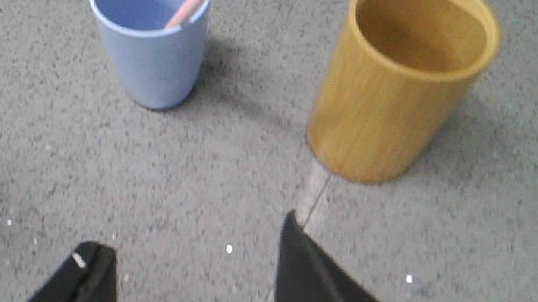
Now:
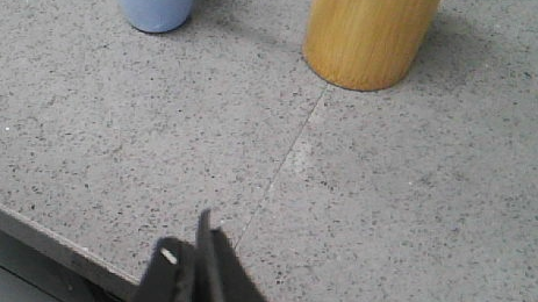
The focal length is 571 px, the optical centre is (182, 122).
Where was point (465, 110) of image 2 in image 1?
[468, 210]
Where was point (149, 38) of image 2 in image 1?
[151, 116]
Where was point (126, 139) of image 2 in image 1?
[126, 237]
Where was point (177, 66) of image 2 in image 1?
[179, 150]
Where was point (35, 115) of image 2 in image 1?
[36, 207]
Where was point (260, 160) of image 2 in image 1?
[261, 265]
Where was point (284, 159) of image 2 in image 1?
hidden
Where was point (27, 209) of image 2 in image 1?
out of view
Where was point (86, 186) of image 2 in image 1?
hidden
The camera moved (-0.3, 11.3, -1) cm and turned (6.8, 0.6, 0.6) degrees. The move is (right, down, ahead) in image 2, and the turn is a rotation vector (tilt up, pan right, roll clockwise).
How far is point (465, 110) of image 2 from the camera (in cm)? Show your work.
In image 1: (468, 210)
Lens distortion: small
Without the rotation = (468, 210) rotated by (-6.8, -0.6, -0.6) degrees = (469, 277)
Parallax in y = 277 - 110 = 167 px
Pixels from centre = 277 - 122 = 155 px
Depth = (focal length * move down - pixels from centre * move ahead) / parallax = (571 * 11.3 - 155 * (-1)) / 167 = (6452.3 - (-155)) / 167 = 6607.3 / 167 = 39.6 cm
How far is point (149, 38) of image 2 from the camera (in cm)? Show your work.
In image 1: (151, 116)
Lens distortion: small
Without the rotation = (151, 116) rotated by (-6.8, -0.6, -0.6) degrees = (145, 184)
Parallax in y = 184 - 38 = 146 px
Pixels from centre = 184 - 122 = 62 px
Depth = (focal length * move down - pixels from centre * move ahead) / parallax = (571 * 11.3 - 62 * (-1)) / 146 = (6452.3 - (-62)) / 146 = 6514.3 / 146 = 44.6 cm
